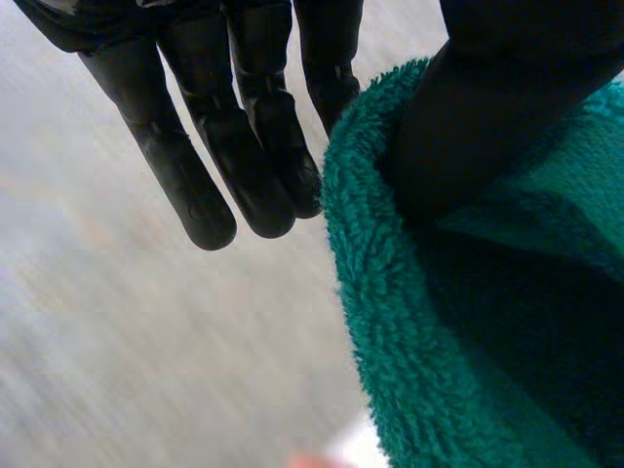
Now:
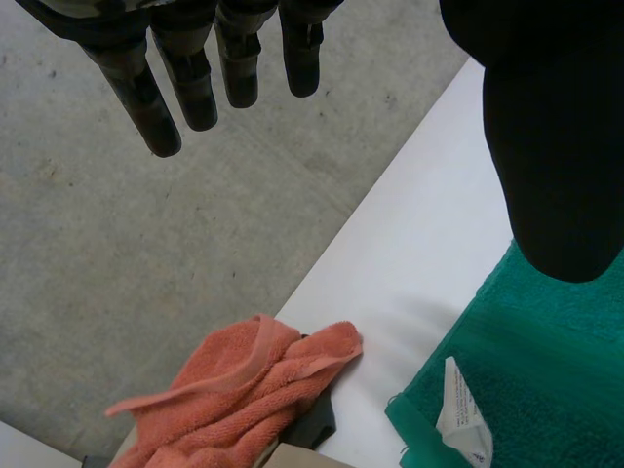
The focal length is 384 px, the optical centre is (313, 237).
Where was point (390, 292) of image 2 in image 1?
out of view
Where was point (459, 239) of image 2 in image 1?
out of view
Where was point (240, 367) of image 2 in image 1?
out of view
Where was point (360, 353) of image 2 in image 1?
out of view
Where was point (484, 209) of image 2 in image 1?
out of view
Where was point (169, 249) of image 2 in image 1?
[246, 335]
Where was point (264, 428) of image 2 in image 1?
out of view
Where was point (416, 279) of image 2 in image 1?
out of view
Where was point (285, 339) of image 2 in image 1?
out of view
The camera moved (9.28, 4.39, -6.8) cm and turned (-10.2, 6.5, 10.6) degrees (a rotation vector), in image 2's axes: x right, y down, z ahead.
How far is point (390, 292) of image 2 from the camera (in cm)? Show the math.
Same point in image 1: out of view, so can't triangulate
Depth ≈ 38.7 cm
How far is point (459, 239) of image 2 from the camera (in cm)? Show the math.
Same point in image 1: out of view, so can't triangulate
Depth ≈ 34.8 cm
